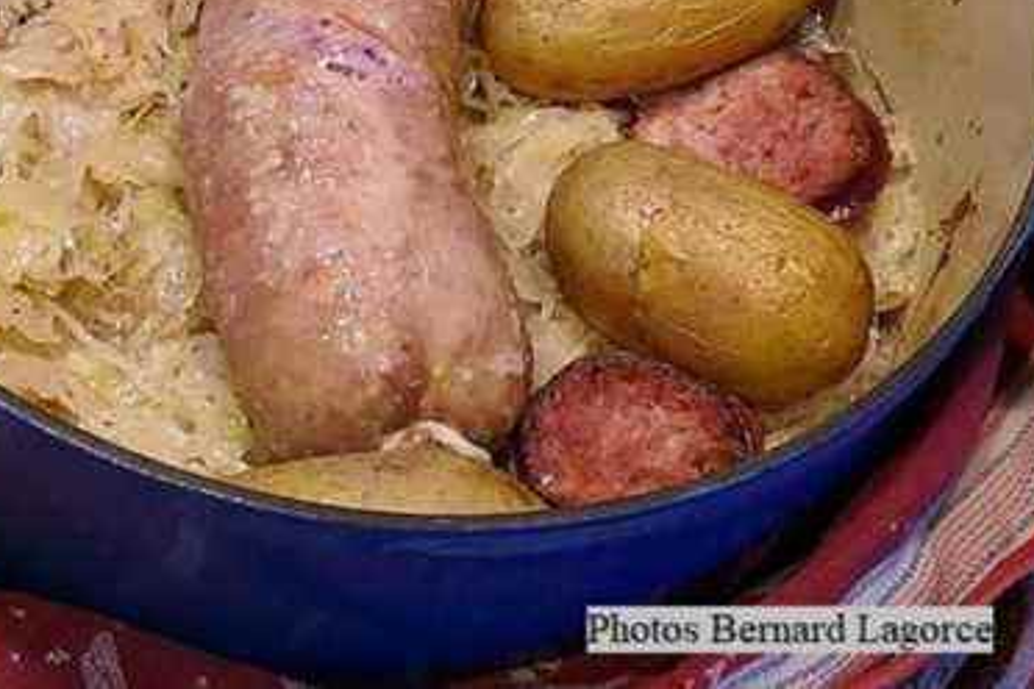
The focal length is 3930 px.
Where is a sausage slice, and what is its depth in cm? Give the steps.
Position in the image: (776, 129)
Endpoints: (649, 98), (888, 156)
Apparent span = √((888 − 649)² + (156 − 98)²) = 246 px
Actual span ≈ 5.0 cm
Depth = focal length × actual span / apparent span = 3930 × 5.0 / 246 = 79.9 cm
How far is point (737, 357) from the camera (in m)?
0.753
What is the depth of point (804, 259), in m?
0.751
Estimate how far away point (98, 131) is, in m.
0.805
